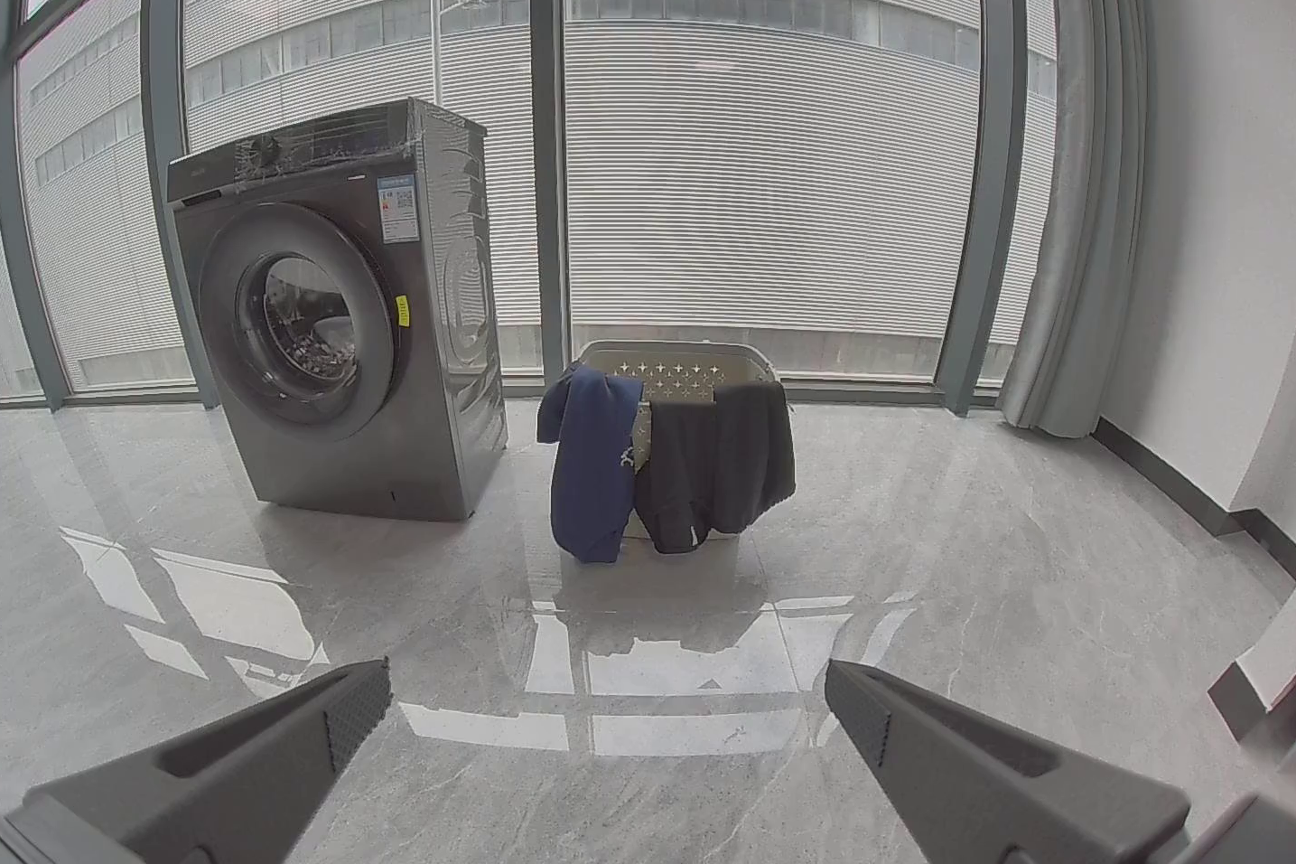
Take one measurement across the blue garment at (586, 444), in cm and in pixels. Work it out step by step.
Physical size ≈ 34.7 cm
Opposite edges: (577, 559), (592, 369)
Size in the image = √((592 − 577)² + (559 − 369)²) = 191 px
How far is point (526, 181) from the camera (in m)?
1.342
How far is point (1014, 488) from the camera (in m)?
1.050
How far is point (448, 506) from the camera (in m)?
0.977
